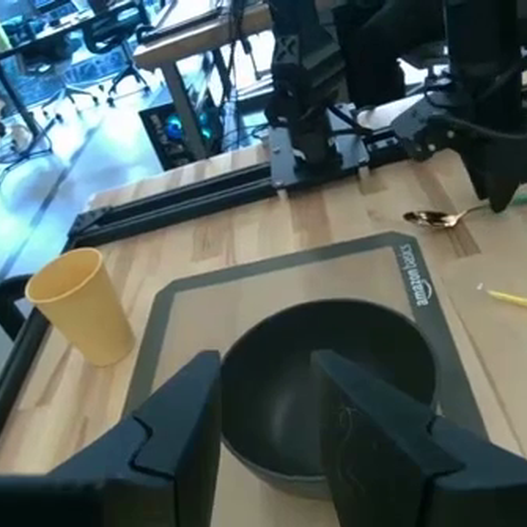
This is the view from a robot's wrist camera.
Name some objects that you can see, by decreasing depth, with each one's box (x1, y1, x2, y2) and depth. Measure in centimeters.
1. black office chair: [19, 36, 99, 121], 397.8 cm
2. black computer tower: [140, 64, 223, 170], 251.1 cm
3. yellow cup: [25, 249, 135, 367], 47.5 cm
4. black bowl: [220, 299, 436, 497], 39.6 cm

